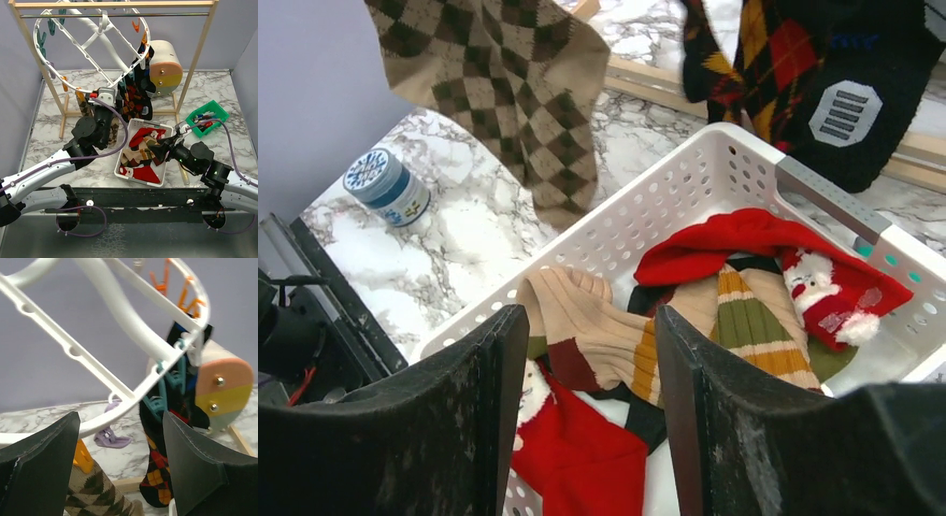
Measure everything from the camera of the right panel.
[request] How far is the tan ribbed sock at pixel [592, 334] to the white basket at pixel [667, 204]? Round it.
[reply] 5 inches
[request] How far is pixel [365, 61] to the red sock at pixel [579, 453]? Round it.
[reply] 25 inches
[request] How far is pixel [630, 258] to pixel [887, 214]? Round it.
[reply] 8 inches
[request] How far is pixel [627, 45] to pixel [578, 237]? Round it.
[reply] 14 inches
